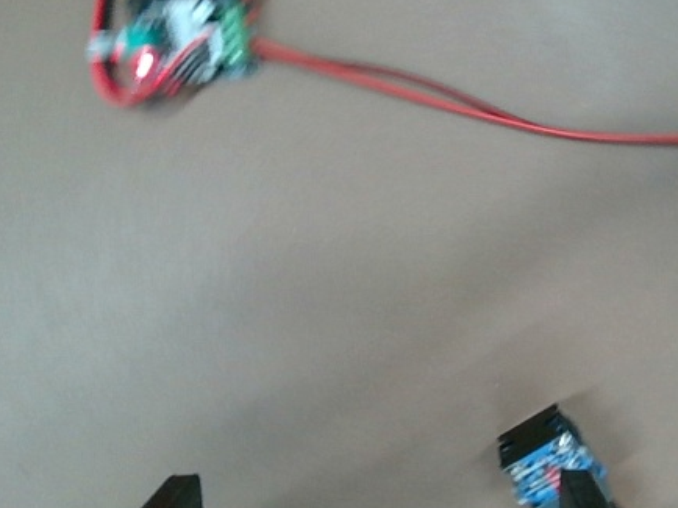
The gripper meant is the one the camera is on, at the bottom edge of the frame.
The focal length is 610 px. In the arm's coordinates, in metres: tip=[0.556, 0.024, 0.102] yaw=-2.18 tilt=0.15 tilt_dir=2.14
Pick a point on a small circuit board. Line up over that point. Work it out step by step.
Small circuit board: at (545, 446)
Where the gripper would land: (414, 340)
Error right in the image ≈ 0.056 m
Error up in the image ≈ -0.037 m
Image right, in the arm's axes = (cos(yaw), sin(yaw)) = (cos(-2.18), sin(-2.18)) = (-0.572, -0.820)
Image up, in the arm's axes = (-sin(yaw), cos(yaw)) = (0.820, -0.572)
Move = error right × image right + error up × image up = 0.056 × (-0.572, -0.820) + (-0.037) × (0.820, -0.572) = (-0.062, -0.025) m
Goal = tip + move = (0.556, 0.024) + (-0.062, -0.025) = (0.494, -0.001) m
Distance to move = √((-0.062)² + (-0.025)²) = 0.067 m
Lined up before the move (within 0.02 m)? 0.067 ≥ 0.02, so no
